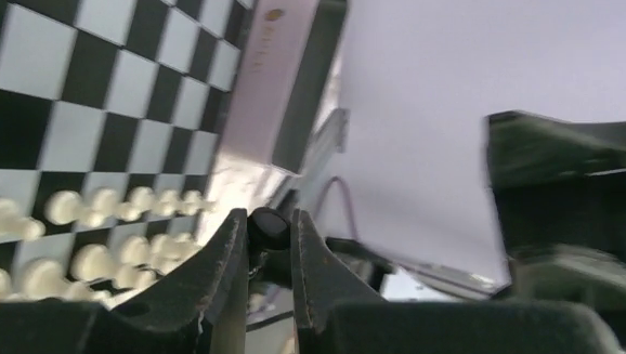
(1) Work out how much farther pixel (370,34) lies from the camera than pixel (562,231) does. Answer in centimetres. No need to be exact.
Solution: approximately 46 cm
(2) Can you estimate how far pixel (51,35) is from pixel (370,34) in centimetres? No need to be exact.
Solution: approximately 57 cm
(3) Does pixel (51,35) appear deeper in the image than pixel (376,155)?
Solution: nope
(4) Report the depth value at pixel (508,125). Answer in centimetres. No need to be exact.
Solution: approximately 19 cm
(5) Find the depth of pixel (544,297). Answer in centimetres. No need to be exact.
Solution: approximately 19 cm
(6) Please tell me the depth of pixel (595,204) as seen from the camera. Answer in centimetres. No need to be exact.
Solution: approximately 24 cm
